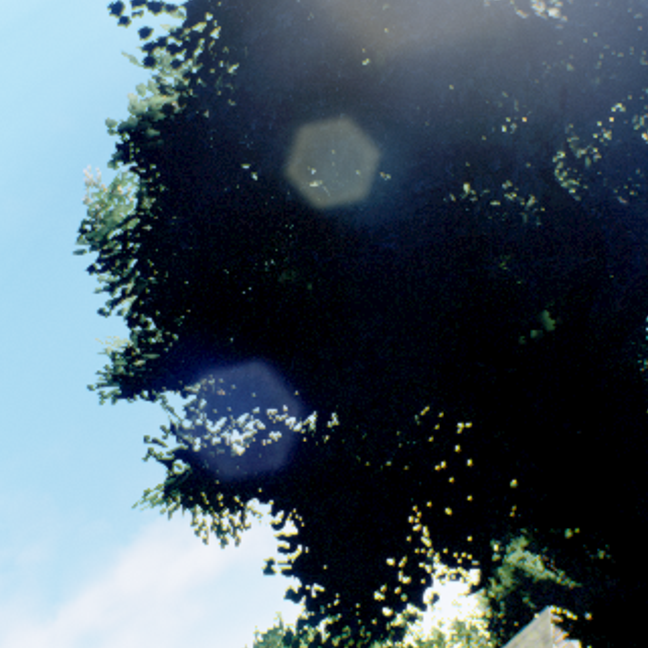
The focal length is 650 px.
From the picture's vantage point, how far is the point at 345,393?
21226 millimetres

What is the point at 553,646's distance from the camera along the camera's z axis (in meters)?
43.7

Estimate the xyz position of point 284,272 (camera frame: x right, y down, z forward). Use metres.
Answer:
(-1.35, -1.79, 21.42)

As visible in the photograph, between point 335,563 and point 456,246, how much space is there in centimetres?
1272

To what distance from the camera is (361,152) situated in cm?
1598

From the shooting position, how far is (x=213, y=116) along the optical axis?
15696mm

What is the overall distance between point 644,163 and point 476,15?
11654 mm

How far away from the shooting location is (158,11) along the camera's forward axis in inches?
524

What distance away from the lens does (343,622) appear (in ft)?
76.6

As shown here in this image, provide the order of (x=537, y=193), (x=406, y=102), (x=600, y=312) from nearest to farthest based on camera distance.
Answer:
(x=406, y=102) < (x=537, y=193) < (x=600, y=312)

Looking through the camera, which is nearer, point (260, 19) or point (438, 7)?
point (438, 7)

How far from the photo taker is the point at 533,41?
65.3ft

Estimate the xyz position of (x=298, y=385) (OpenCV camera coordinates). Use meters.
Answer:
(-0.99, 2.17, 24.10)

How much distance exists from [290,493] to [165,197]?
38.1 ft

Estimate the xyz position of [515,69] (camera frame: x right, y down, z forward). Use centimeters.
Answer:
(573, -771, 1924)

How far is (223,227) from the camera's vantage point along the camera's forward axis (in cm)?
1978

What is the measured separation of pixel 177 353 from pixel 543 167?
12.8 metres

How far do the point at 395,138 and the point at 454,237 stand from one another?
3.87 metres

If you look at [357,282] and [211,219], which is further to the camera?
[357,282]

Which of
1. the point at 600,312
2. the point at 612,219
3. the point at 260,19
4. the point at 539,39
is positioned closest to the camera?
the point at 260,19

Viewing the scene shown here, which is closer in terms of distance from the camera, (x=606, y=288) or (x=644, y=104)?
(x=644, y=104)

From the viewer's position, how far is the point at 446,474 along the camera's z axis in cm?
2187

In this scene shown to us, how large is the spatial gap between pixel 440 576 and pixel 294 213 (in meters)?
15.2
